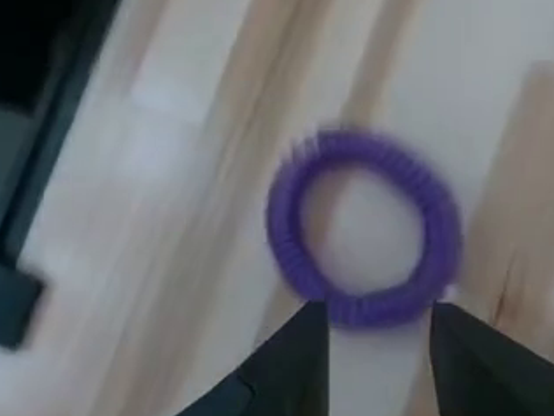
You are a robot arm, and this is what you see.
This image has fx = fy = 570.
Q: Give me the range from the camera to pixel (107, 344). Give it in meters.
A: 0.173
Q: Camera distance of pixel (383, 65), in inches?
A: 6.0
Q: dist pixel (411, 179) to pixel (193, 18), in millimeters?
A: 94
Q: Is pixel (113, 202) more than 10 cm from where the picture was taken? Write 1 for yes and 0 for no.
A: 1
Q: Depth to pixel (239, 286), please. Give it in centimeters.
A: 15.7
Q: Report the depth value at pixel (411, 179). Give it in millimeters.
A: 139
